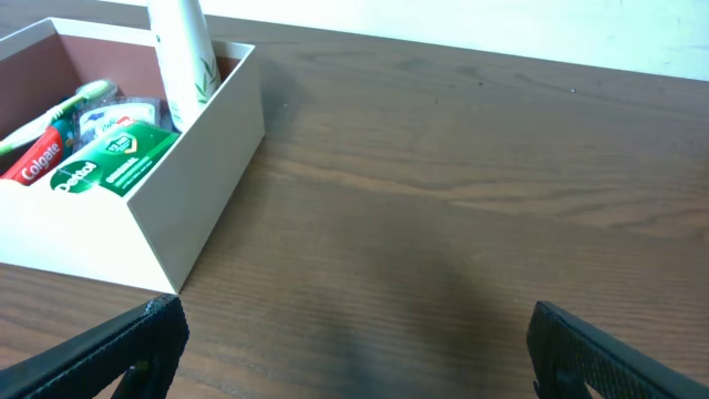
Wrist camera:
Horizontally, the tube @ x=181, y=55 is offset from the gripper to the left.
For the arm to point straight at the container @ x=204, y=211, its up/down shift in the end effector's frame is 4.6cm down.
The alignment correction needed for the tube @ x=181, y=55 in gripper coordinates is 12.8cm left and 5.7cm up.
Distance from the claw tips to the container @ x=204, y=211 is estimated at 19.9cm.
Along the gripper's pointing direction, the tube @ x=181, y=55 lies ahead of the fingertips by 21.2cm.
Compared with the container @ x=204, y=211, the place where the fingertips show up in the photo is lower.
